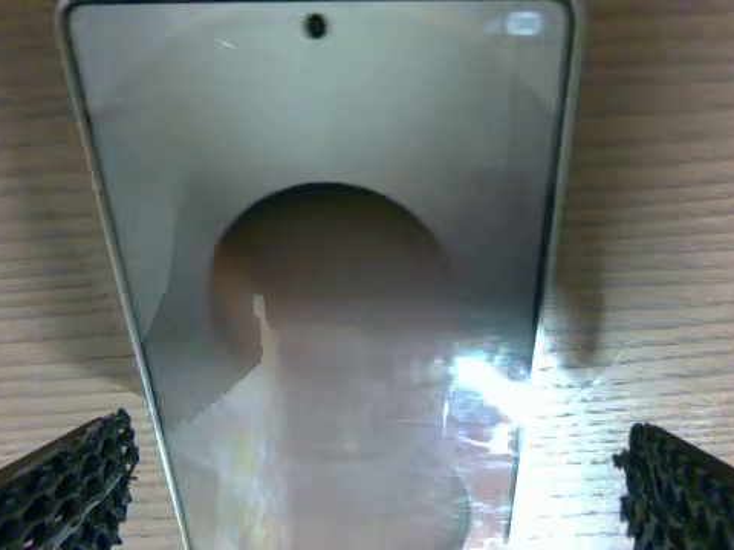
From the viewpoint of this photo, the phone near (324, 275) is 9.6 centimeters away.
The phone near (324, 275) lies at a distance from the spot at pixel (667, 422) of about 8.7 centimeters.
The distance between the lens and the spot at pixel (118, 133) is 8.7 centimeters.
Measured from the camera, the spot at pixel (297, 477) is 11.8 centimeters away.
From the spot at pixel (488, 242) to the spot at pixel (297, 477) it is 7.1 centimeters.
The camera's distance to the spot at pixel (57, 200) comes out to 9.4 centimeters.
